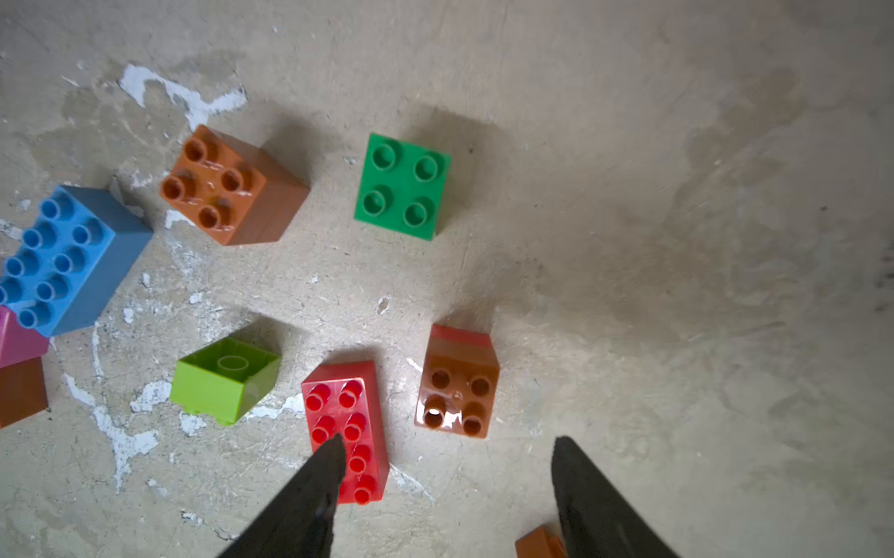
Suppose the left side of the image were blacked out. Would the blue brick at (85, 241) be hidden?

yes

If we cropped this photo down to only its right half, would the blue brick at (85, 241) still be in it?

no

